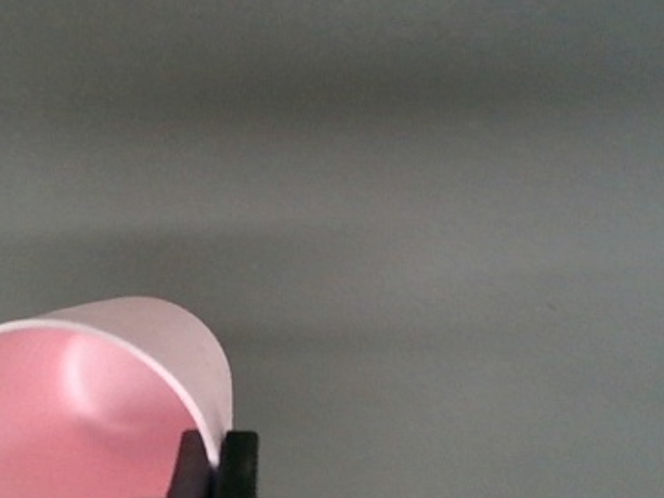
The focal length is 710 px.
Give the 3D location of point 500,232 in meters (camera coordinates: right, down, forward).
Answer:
(0.087, -0.009, 0.382)

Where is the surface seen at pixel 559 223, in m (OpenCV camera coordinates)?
(0.117, -0.013, 0.382)

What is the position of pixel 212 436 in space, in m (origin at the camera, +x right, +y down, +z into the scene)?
(-0.025, 0.040, 0.148)

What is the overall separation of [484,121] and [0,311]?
28.2cm

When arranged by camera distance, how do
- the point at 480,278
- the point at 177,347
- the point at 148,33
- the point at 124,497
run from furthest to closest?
1. the point at 480,278
2. the point at 148,33
3. the point at 124,497
4. the point at 177,347

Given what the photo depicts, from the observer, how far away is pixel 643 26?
0.37 metres

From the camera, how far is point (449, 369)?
393 mm

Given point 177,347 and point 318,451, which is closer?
point 177,347

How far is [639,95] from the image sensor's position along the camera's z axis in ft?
1.23

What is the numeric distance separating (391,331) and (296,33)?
0.542 feet

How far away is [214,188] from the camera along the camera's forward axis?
373mm

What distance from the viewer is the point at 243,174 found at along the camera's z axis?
37.3 cm

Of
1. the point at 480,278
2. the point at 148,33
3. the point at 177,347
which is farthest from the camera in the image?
the point at 480,278

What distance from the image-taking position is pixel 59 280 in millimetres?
378

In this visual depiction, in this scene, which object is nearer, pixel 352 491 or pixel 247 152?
pixel 247 152

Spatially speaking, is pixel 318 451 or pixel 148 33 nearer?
pixel 148 33

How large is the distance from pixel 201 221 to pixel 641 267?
232mm

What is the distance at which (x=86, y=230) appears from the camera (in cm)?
37.4

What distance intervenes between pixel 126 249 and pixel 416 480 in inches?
8.10

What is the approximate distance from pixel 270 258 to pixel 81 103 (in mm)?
131

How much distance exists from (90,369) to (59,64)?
191 millimetres

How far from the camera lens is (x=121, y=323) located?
177 millimetres

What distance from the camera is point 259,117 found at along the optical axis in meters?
0.37
